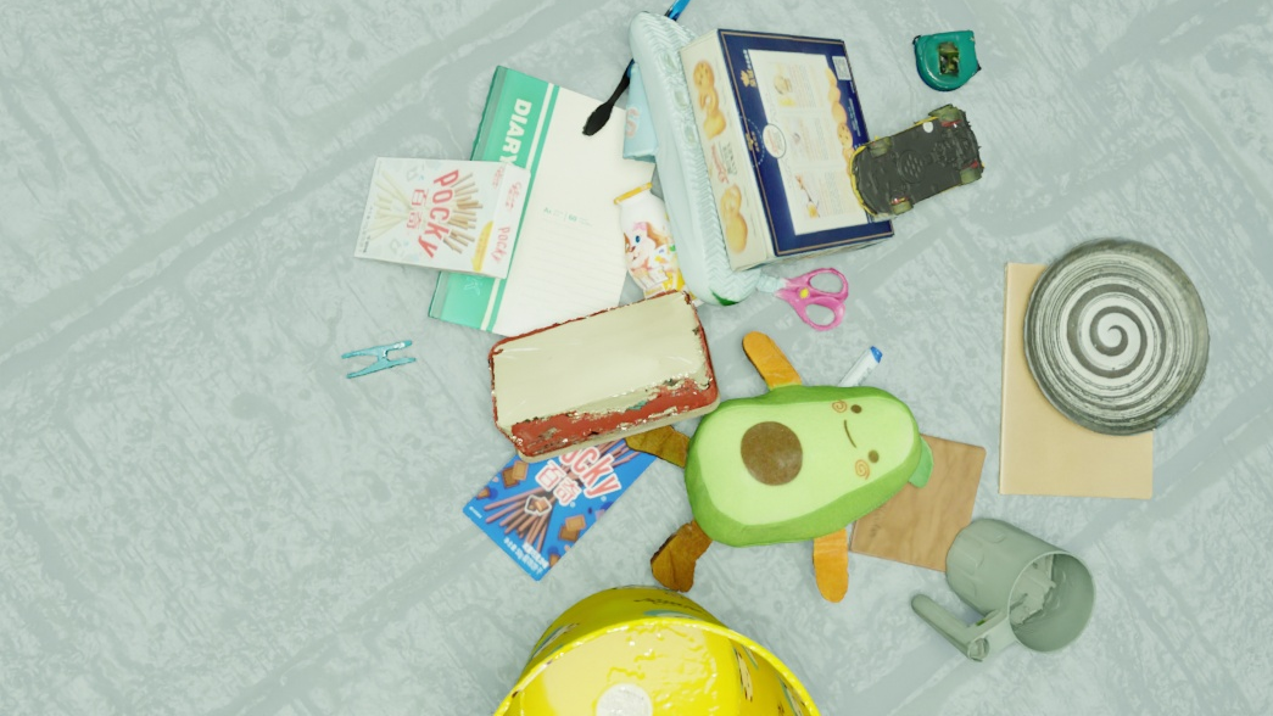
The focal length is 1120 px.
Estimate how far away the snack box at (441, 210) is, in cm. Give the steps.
Edges: (366, 201), (519, 223)
True span ≈ 12.0 cm
Apparent span = √((519 − 366)² + (223 − 201)²) = 155 px
Depth = focal length × true span / apparent span = 1120 × 12.0 / 155 = 86.7 cm
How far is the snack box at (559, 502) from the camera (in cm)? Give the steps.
Edges: (624, 440), (510, 557)
True span ≈ 13.3 cm
Apparent span = √((624 − 510)² + (557 − 440)²) = 163 px
Depth = focal length × true span / apparent span = 1120 × 13.3 / 163 = 91.4 cm
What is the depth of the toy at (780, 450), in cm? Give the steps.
Edges: (632, 446), (928, 448)
True span ≈ 23.7 cm
Apparent span = √((928 − 632)² + (448 − 446)²) = 296 px
Depth = focal length × true span / apparent span = 1120 × 23.7 / 296 = 89.7 cm
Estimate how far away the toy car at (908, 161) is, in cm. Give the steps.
Edges: (855, 191), (976, 137)
True span ≈ 11.3 cm
Apparent span = √((976 − 855)² + (191 − 137)²) = 133 px
Depth = focal length × true span / apparent span = 1120 × 11.3 / 133 = 95.2 cm
